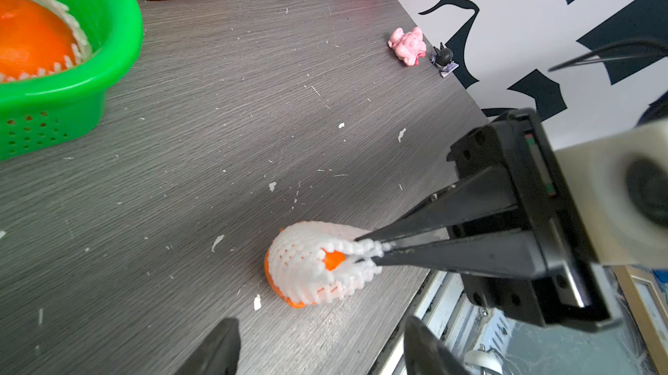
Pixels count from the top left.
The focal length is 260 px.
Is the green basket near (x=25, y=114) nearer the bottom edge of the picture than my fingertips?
no
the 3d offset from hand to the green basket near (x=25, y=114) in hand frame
14.2 cm to the left / 6.1 cm up / 6.6 cm forward
